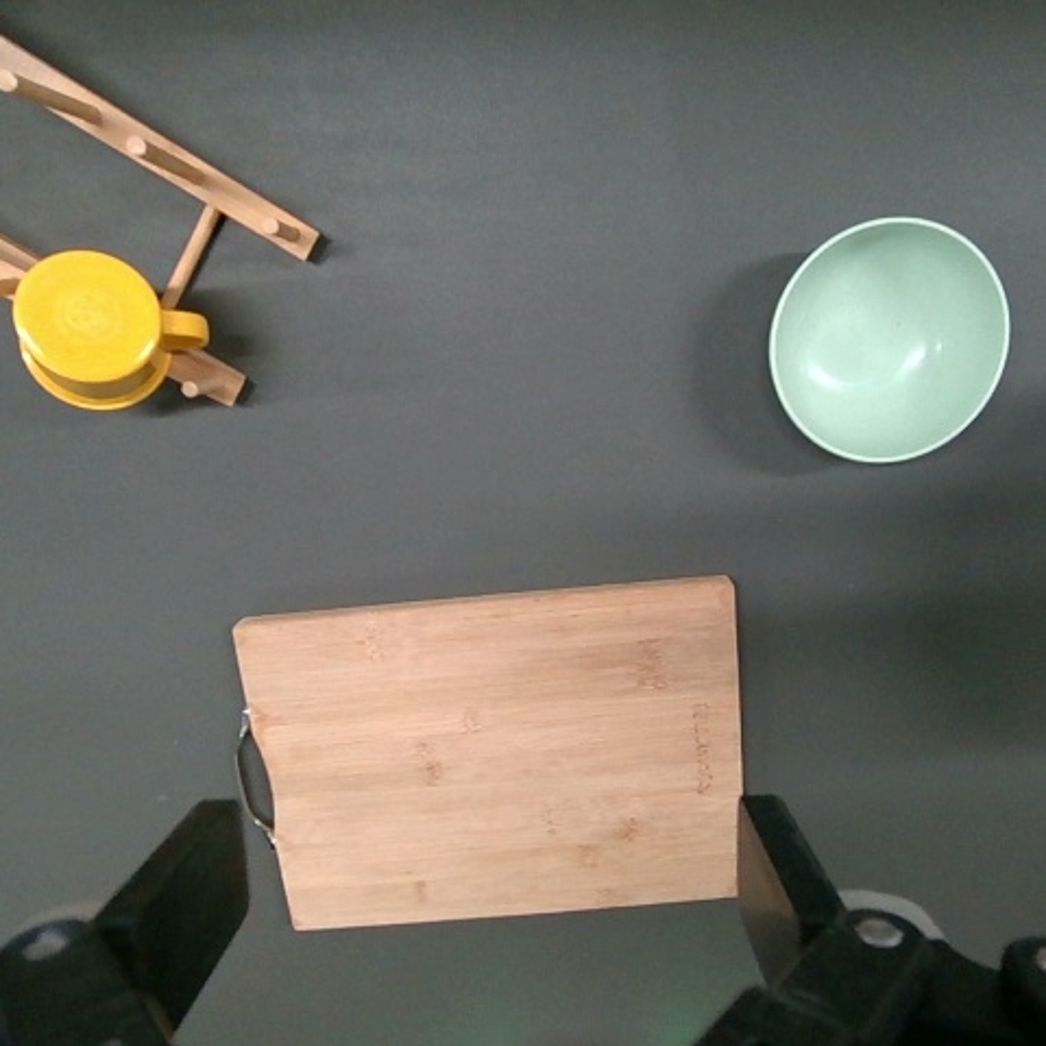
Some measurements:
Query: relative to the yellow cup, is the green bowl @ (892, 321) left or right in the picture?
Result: right
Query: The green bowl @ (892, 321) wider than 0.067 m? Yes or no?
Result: yes
